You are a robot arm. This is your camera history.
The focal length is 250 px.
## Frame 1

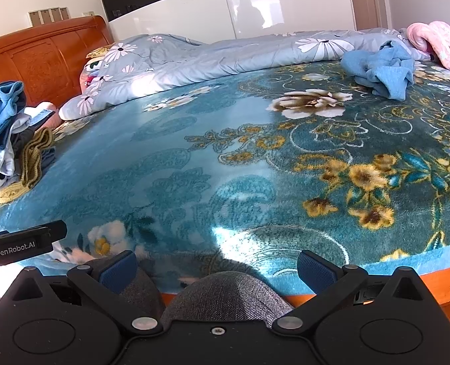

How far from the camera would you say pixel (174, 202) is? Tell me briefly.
0.273 metres or so.
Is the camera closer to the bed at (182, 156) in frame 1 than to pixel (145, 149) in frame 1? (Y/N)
Y
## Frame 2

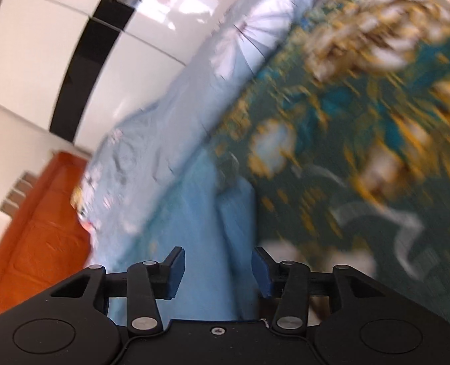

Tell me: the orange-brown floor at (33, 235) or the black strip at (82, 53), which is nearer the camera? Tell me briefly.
Looks like the orange-brown floor.
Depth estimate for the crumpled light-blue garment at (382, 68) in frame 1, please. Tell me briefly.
Roughly 0.324 metres.
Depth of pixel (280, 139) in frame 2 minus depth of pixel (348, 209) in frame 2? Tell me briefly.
0.107 metres more distance.
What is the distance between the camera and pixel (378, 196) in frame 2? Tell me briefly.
I'd estimate 0.125 metres.
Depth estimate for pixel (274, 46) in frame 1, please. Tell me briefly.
That's 0.757 metres.
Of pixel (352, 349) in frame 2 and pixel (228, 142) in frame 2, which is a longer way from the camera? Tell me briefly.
Pixel (228, 142) in frame 2.
